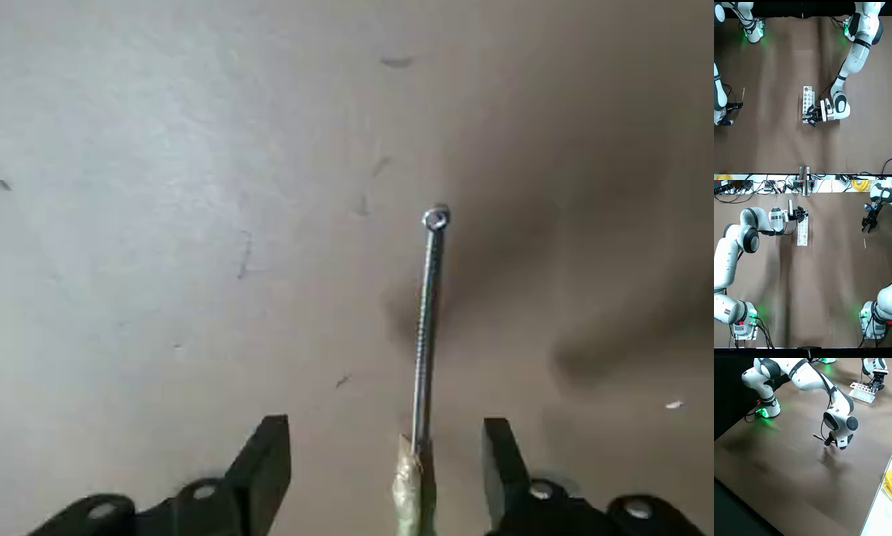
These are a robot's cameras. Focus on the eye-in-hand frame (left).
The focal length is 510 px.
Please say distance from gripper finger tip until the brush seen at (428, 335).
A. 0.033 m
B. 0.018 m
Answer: A
